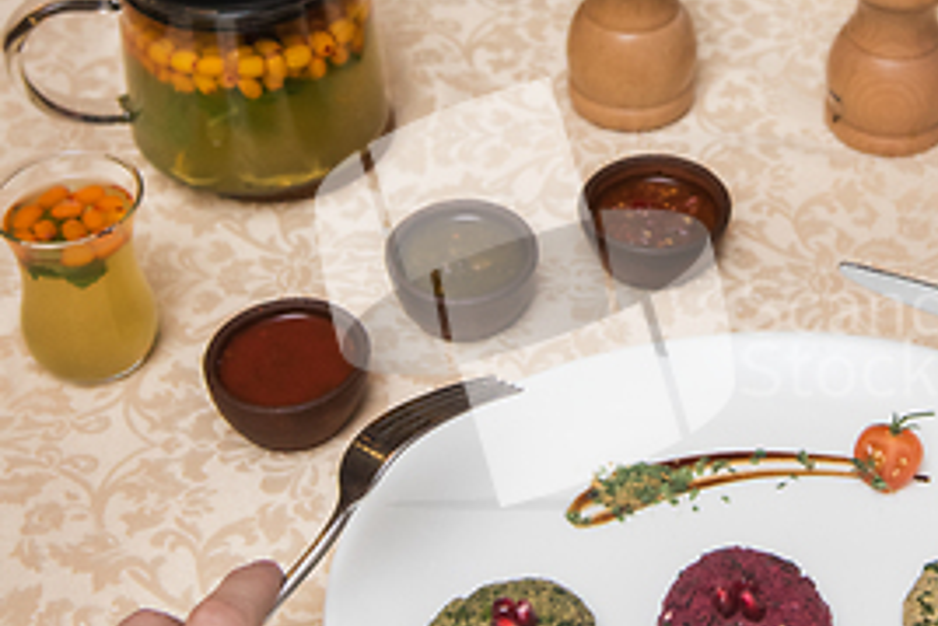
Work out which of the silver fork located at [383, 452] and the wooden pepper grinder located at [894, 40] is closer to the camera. The silver fork
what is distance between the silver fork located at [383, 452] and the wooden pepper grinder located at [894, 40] 289 mm
